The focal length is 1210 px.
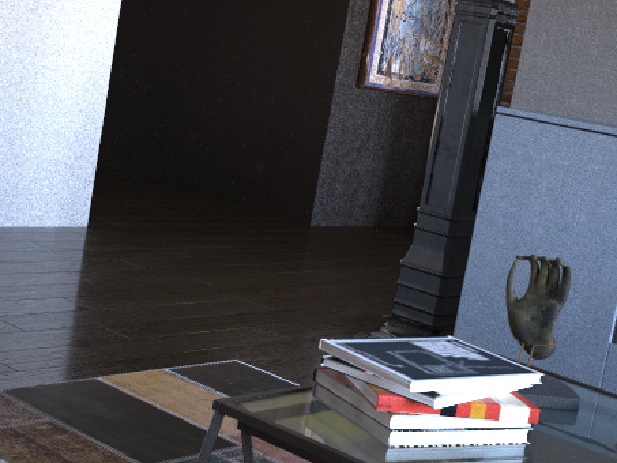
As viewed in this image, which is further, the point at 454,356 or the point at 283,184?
the point at 283,184

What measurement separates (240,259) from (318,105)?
5.00 ft

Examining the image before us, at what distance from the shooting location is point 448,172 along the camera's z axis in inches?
149

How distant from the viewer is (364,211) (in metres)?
6.70

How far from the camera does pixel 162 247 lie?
16.5ft

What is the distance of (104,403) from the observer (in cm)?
285

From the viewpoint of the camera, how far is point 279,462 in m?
2.66

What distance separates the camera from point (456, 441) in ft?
5.46

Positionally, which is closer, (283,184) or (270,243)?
(270,243)

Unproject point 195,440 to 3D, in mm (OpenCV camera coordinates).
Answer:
(-252, 466, 2707)

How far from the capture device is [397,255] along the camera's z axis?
5897 mm

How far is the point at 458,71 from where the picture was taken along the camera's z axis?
376 cm

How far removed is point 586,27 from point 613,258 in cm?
281

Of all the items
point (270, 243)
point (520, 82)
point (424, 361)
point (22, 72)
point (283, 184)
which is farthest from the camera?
point (283, 184)

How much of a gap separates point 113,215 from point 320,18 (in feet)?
5.21

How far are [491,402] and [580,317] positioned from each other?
1717mm

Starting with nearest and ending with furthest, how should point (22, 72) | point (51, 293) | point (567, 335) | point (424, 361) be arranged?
point (424, 361)
point (567, 335)
point (51, 293)
point (22, 72)

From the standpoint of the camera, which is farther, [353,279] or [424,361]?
[353,279]

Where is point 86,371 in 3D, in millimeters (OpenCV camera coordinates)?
(-569, 358, 3117)

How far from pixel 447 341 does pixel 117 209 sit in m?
4.14

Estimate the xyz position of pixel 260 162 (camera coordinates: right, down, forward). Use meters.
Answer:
(-0.26, -0.38, 6.59)

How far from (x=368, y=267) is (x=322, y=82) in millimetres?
1319

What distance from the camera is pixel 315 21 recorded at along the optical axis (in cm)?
634
